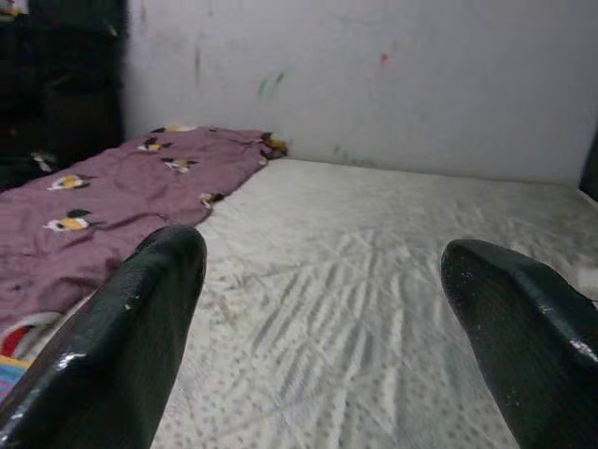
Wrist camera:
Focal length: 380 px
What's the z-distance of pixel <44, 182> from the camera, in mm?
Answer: Approx. 1159 mm
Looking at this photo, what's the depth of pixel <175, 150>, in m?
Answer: Approx. 1.422 m
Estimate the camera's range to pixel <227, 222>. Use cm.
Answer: Approx. 96.5 cm
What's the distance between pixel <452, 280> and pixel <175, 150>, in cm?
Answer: Approx. 145.1 cm
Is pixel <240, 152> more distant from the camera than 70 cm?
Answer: Yes
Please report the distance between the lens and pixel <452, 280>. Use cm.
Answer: Approx. 9.8 cm
